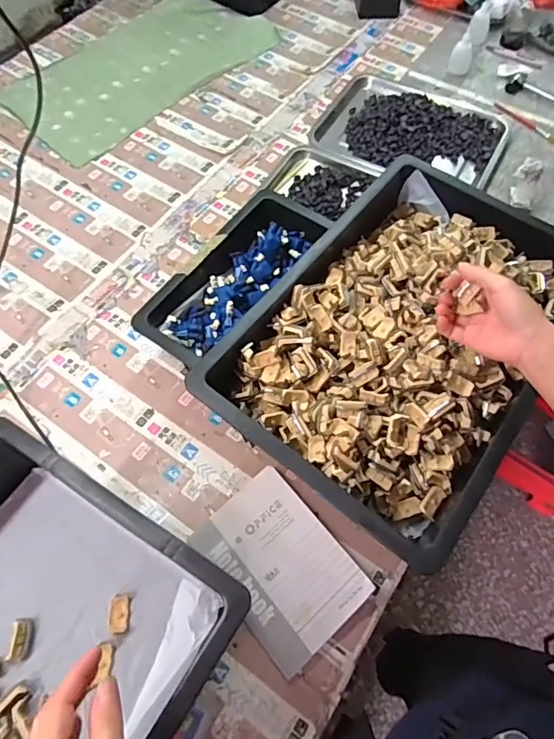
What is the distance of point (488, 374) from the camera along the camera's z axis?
0.527 metres

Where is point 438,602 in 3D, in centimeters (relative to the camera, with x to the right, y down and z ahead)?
(43.9, 62.6, 130.4)

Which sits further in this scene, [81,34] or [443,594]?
[443,594]

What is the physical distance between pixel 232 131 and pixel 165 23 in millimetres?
438

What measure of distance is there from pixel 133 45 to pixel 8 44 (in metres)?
1.573

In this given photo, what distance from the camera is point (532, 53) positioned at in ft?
3.555

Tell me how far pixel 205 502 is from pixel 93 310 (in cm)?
37.0

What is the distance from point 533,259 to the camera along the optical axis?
2.053 feet

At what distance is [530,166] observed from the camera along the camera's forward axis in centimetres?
80.7

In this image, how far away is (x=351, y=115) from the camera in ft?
3.254

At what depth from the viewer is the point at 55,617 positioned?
506 mm

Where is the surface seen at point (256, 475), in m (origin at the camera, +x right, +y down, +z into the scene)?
(-0.027, 0.144, 0.671)

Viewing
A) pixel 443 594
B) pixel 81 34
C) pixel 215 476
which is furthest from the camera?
pixel 443 594

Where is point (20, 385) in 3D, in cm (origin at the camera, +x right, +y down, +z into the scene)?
(-38.4, 2.1, 75.1)

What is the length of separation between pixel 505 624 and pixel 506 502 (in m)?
0.321

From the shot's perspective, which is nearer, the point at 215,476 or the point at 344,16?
the point at 215,476

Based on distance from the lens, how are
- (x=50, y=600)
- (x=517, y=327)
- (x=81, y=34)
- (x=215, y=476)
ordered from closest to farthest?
(x=517, y=327) < (x=50, y=600) < (x=215, y=476) < (x=81, y=34)

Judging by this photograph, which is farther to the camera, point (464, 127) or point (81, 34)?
point (81, 34)

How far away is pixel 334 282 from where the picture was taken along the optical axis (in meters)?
0.607

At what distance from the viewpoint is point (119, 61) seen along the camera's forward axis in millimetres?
1096

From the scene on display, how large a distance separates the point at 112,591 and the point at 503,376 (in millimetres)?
464

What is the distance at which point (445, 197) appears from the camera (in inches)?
25.56

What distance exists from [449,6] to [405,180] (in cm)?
84.9
